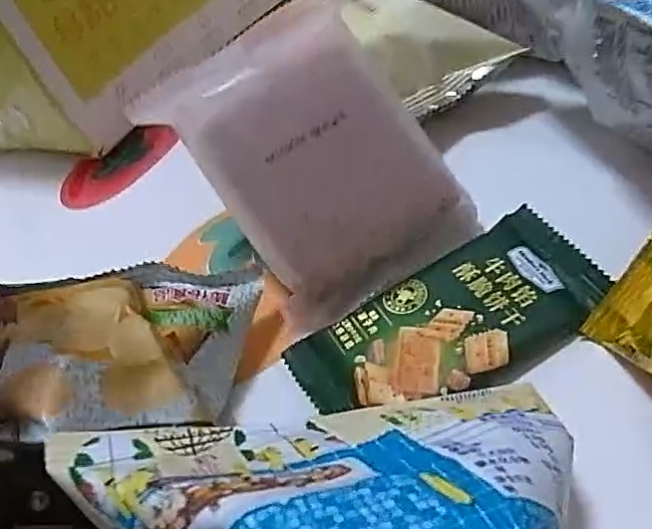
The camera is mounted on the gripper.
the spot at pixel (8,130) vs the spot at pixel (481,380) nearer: the spot at pixel (481,380)
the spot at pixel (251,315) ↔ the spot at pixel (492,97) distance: 0.144 m
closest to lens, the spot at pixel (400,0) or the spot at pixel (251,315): the spot at pixel (251,315)
